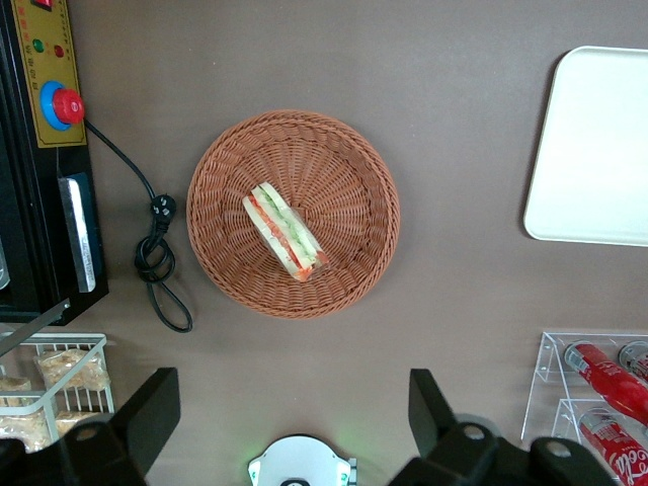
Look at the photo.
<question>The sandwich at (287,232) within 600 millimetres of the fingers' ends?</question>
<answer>Yep.</answer>
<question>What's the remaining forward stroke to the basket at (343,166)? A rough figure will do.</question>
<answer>Approx. 41 centimetres.</answer>
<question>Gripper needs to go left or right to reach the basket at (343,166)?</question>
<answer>Right.</answer>
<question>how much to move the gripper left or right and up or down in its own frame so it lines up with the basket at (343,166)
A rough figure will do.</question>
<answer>Right 4 centimetres and up 10 centimetres.</answer>
